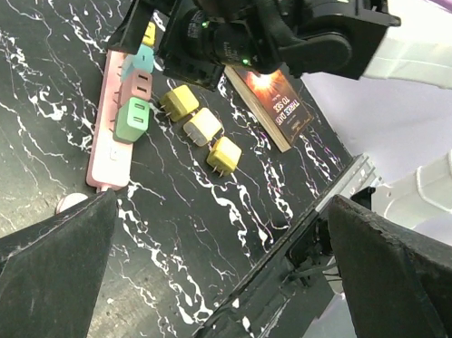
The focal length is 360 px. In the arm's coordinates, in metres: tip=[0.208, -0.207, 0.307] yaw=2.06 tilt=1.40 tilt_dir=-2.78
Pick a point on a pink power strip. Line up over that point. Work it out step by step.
Pink power strip: at (109, 165)
Going straight down, the gripper lands at: (43, 279)
Offset right in the picture ~ 0.036 m
Offset up in the picture ~ 0.128 m
Picture right, in the arm's axes = (cos(yaw), sin(yaw)) = (cos(2.06), sin(2.06)) = (-0.470, 0.883)
Picture up, in the arm's axes = (-sin(yaw), cos(yaw)) = (-0.883, -0.470)
Move = offset right * picture right + offset up * picture up = 0.036 * (-0.470, 0.883) + 0.128 * (-0.883, -0.470) = (-0.130, -0.028) m
Goal = tip + move = (0.208, -0.207) + (-0.130, -0.028) = (0.078, -0.235) m
Length of the move = sqrt((-0.130)**2 + (-0.028)**2) = 0.133 m
Lined up before moving (within 0.02 m)? 0.133 >= 0.02, so no
